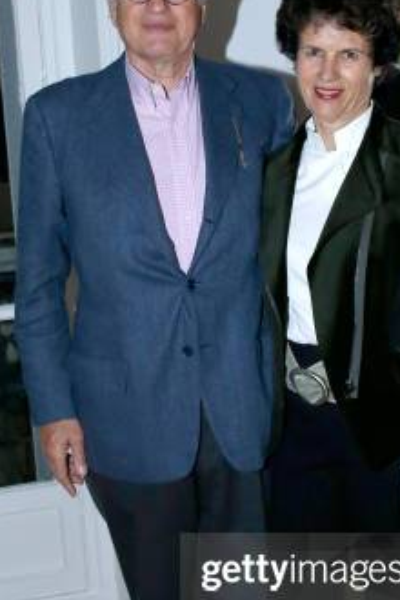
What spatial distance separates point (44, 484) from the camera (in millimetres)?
3101

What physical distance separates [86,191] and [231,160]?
0.24m

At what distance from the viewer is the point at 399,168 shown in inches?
70.1

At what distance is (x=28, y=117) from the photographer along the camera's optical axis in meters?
1.95

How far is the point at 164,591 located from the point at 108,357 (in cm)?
42

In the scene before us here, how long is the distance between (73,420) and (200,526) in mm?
287

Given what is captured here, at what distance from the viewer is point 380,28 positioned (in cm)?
178

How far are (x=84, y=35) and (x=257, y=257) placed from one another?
46.3 inches

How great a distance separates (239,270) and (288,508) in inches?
16.0

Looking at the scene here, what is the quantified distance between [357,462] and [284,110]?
640 mm

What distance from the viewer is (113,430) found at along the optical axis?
6.36 feet

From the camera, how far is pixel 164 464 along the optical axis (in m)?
1.92

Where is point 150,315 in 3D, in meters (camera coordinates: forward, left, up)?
(1.88, 0.08, -0.03)

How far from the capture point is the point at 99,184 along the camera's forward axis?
6.22 ft

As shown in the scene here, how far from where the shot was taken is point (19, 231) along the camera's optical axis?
199cm

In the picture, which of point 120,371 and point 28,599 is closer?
point 120,371

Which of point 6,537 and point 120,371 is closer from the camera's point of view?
point 120,371

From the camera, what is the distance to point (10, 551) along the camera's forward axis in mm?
3085

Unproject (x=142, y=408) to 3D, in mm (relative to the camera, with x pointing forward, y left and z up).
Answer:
(1908, 93, -175)

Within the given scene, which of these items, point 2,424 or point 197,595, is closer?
point 197,595

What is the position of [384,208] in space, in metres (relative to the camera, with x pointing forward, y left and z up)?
(1.77, -0.28, 0.14)
